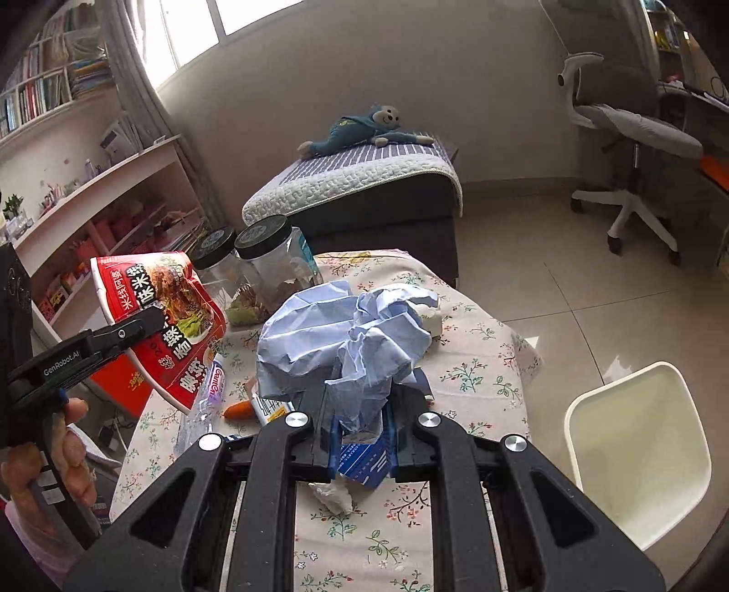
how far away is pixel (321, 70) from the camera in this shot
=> 87 cm
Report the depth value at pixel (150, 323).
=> 15 cm
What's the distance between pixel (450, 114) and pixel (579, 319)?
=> 93 cm
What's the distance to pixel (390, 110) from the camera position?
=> 78 cm
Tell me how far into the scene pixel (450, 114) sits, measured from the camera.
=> 96 cm
